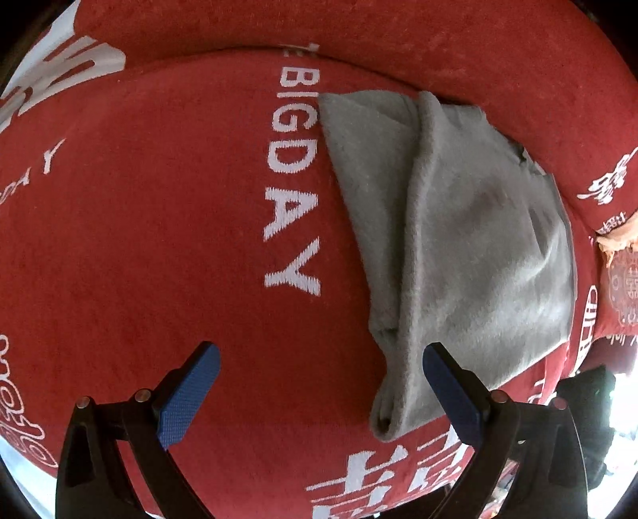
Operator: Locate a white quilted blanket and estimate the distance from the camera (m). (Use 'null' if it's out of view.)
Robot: null
Operator: Find the grey cloth. Give the pixel, then the depth in m. (Use 'null' if it's out of view.)
Robot: (459,240), 0.181 m
